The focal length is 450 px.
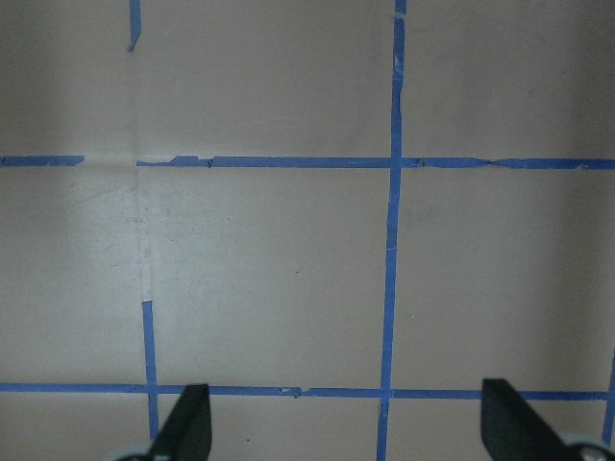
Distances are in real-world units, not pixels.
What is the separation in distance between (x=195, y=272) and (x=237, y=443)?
194mm

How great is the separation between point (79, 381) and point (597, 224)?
0.554 metres

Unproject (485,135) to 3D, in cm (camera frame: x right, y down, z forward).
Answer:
(16.7, -9.0, 42.4)

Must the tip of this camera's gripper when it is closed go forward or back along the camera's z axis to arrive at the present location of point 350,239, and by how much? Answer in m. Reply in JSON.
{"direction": "forward", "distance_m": 0.284}

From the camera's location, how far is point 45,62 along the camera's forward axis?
1.379ft

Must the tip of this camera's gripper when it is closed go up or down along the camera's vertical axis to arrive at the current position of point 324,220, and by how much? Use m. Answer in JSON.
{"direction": "up", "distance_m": 0.068}

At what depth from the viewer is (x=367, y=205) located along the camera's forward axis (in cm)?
43.7

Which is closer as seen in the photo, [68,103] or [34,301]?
[68,103]

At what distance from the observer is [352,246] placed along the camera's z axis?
44.5 centimetres

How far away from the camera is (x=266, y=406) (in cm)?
47.5

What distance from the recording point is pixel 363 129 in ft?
1.396

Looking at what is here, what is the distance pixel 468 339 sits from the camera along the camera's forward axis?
18.06 inches

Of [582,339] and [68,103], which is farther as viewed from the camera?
[582,339]

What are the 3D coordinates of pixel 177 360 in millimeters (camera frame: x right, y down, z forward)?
(-139, 136, 468)

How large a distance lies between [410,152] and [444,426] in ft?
0.958

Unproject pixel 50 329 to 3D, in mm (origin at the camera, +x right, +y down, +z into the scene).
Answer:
(-270, 104, 465)

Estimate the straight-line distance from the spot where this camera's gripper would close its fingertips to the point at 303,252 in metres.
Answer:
0.289

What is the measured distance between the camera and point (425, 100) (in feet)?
1.378

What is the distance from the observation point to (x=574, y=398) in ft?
1.532

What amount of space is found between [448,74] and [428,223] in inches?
5.54

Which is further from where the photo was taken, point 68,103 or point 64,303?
point 64,303

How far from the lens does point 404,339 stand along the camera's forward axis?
46.0cm

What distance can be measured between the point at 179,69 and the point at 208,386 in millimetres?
321

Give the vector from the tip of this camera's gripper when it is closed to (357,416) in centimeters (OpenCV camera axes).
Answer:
(4.0, 14.0, 31.5)

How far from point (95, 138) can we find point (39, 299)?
17.7 cm
